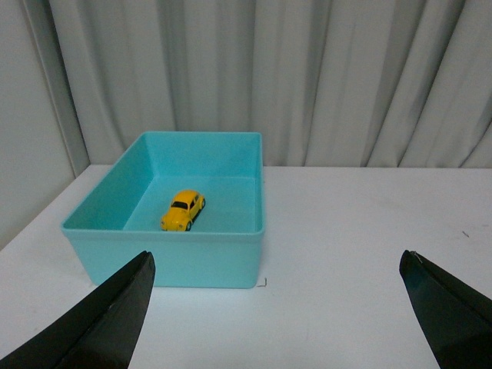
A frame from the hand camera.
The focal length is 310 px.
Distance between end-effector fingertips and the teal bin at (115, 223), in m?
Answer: About 0.430 metres from the teal bin at (115, 223).
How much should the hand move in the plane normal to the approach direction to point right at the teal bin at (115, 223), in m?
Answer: The gripper should go 0.210 metres to the left and 0.214 metres down.
